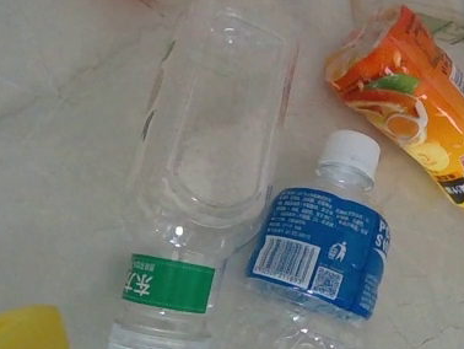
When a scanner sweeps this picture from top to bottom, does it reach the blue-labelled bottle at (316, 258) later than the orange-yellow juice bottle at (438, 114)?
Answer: yes
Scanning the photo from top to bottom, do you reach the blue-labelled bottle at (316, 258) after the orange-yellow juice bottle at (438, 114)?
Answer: yes
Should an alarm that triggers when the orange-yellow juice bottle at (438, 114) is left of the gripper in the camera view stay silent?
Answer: yes
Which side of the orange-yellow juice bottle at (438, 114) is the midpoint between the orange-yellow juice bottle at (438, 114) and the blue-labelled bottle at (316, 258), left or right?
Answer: left
